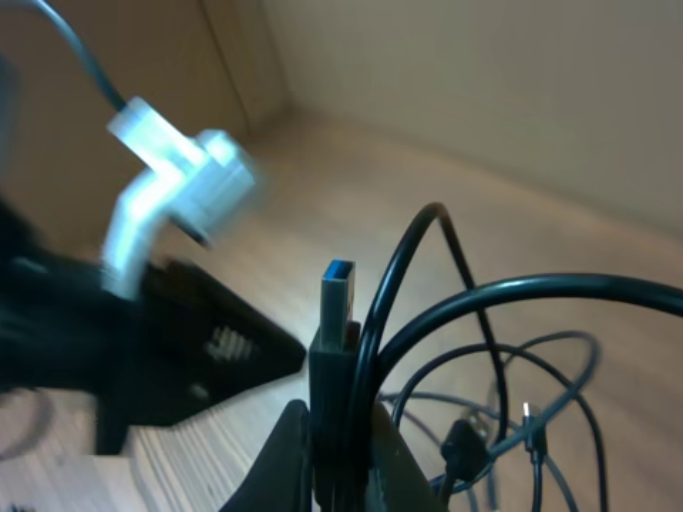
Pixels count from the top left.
Input: Looking at this photo, what's the depth of point (x=93, y=478)?
Output: Point (x=93, y=478) sits about 52.0 cm away.
Input: For this image, determine the depth of point (x=44, y=172).
Output: 74.7 cm from the camera.
Input: Estimate how far from the lens point (x=575, y=195) is.
Output: It's 62.6 cm away.
Input: I want to know how far point (x=659, y=404) is from the camera.
Output: Its depth is about 43.7 cm.
Input: Relative to the camera, is point (x=256, y=332) nearer than point (x=551, y=243)?
Output: yes
Input: Guess how far point (x=504, y=202) is from the lens.
Output: Depth: 65.8 cm.
